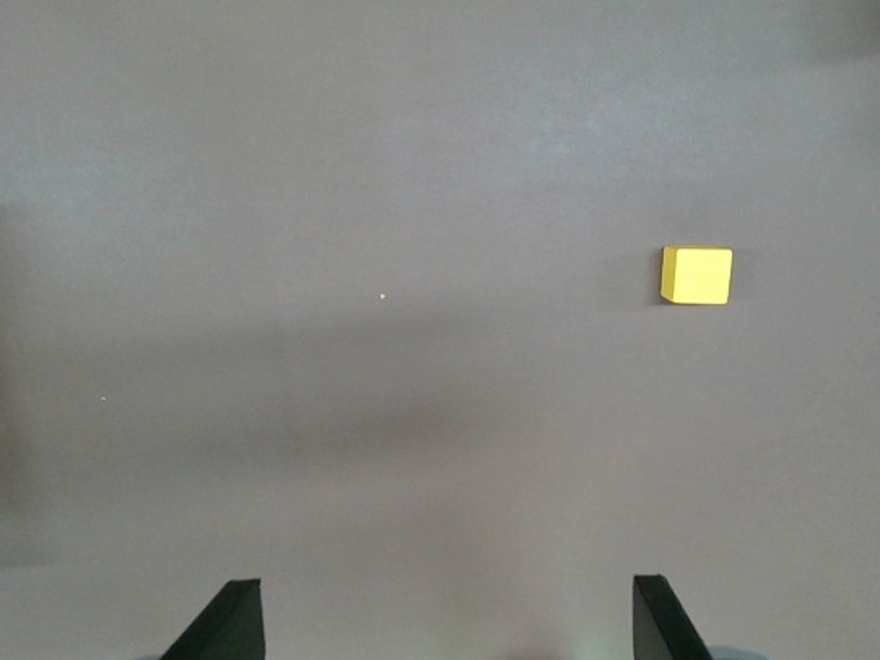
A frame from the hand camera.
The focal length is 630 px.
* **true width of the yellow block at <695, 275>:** 62 mm
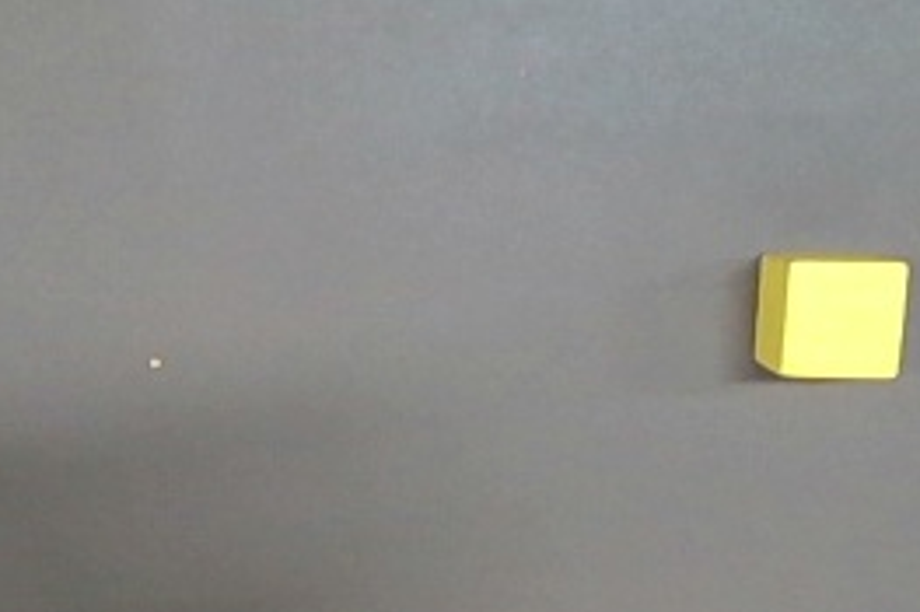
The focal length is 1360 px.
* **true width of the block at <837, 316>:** 64 mm
